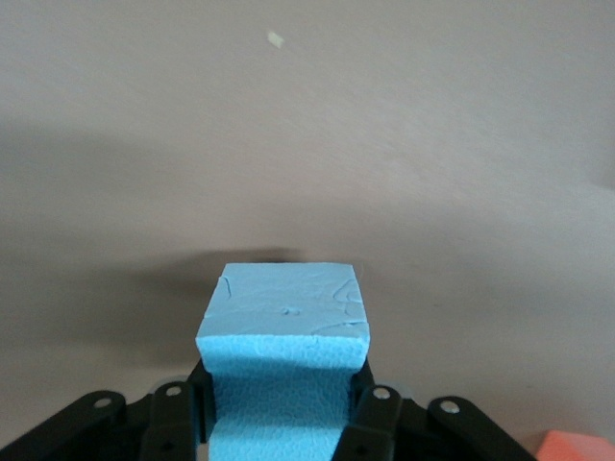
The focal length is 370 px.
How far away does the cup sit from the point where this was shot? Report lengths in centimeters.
I can't spot any cup.
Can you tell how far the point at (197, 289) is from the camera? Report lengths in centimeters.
Around 20.2 centimeters.
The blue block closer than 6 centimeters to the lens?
No.
